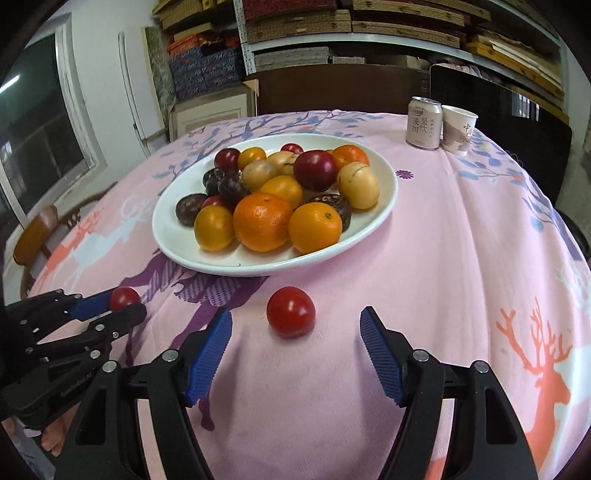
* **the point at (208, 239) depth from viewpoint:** 171 mm.
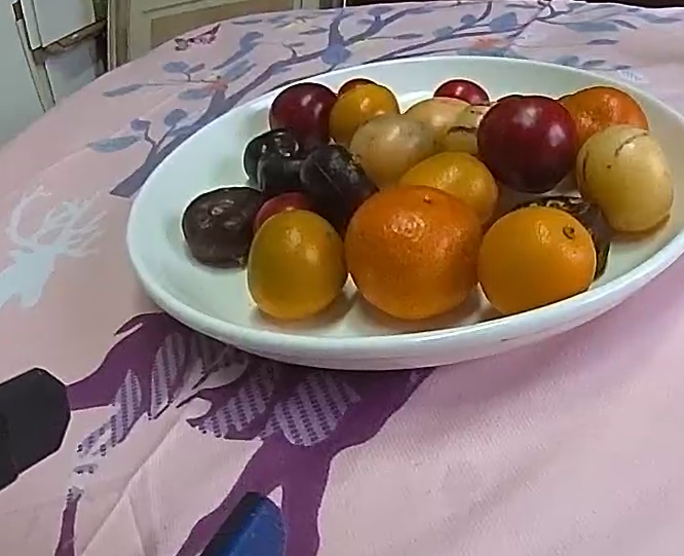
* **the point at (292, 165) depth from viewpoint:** 280 mm.
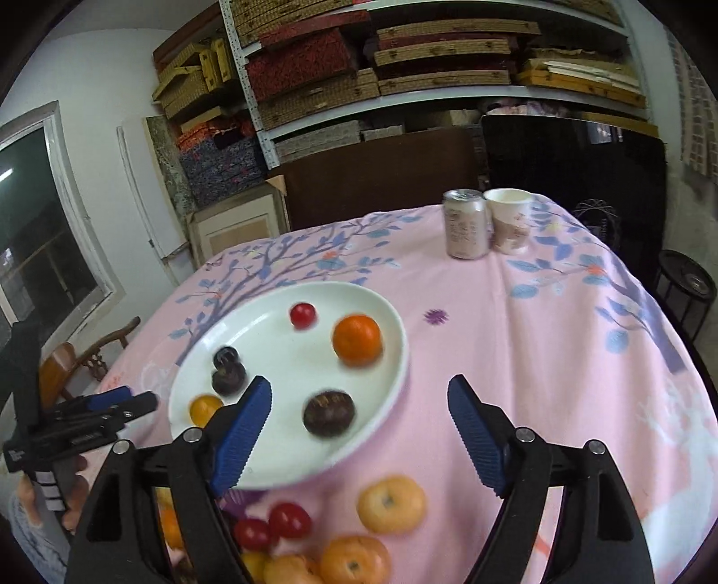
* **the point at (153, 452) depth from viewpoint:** 63 mm.
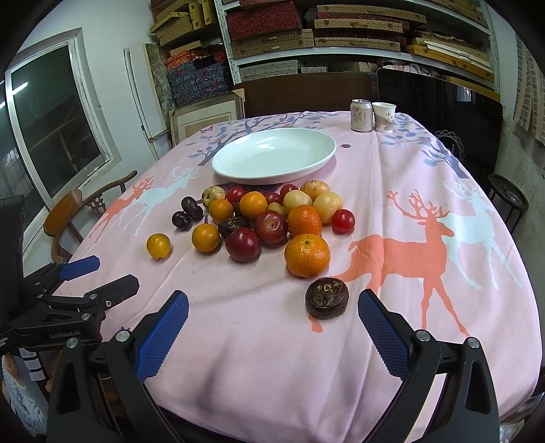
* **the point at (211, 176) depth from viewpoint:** 433 mm.
